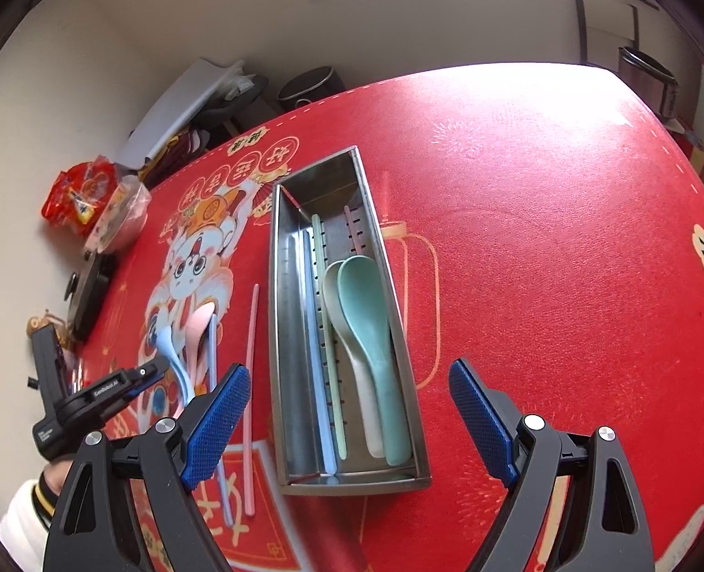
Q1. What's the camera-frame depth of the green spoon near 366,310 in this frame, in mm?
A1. The green spoon near 366,310 sits about 196 mm away.

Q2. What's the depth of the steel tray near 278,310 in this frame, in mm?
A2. The steel tray near 278,310 sits about 207 mm away.

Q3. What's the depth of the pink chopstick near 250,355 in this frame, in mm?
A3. The pink chopstick near 250,355 sits about 241 mm away.

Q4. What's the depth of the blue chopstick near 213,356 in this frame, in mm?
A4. The blue chopstick near 213,356 sits about 259 mm away.

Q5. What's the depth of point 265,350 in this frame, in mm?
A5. Point 265,350 sits about 242 mm away.

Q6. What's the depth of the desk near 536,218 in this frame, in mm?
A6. The desk near 536,218 sits about 194 mm away.

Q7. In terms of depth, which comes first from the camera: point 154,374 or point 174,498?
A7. Closer: point 174,498

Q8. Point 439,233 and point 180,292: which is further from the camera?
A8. Point 180,292 is further.

